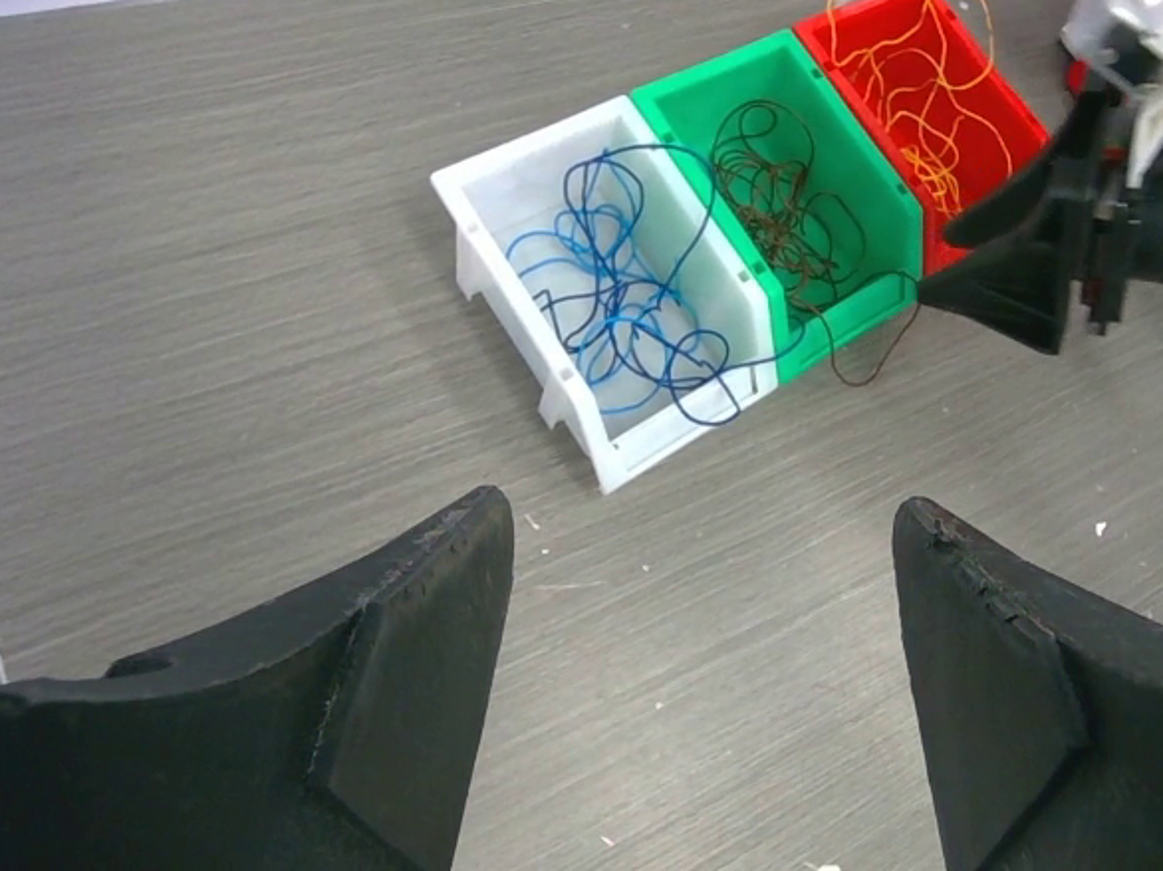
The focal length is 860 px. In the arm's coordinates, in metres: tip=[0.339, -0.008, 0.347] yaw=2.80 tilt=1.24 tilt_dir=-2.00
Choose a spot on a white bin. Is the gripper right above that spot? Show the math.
White bin: pixel (499, 187)
Going straight down, the gripper lands at: (548, 648)
Offset right in the picture ≈ -0.047 m
Offset up in the picture ≈ 0.230 m
Picture right, in the arm's axes = (cos(yaw), sin(yaw)) = (cos(2.80), sin(2.80)) = (-0.942, 0.335)
Picture up, in the arm's axes = (-sin(yaw), cos(yaw)) = (-0.335, -0.942)
Move = offset right × picture right + offset up × picture up = -0.047 × (-0.942, 0.335) + 0.230 × (-0.335, -0.942) = (-0.033, -0.232) m
New position = tip + move = (0.339, -0.008) + (-0.033, -0.232) = (0.306, -0.240) m
Length of the move = √((-0.033)² + (-0.232)²) = 0.234 m
Lined up (within 0.02 m)? 0.234 ≥ 0.02, so no
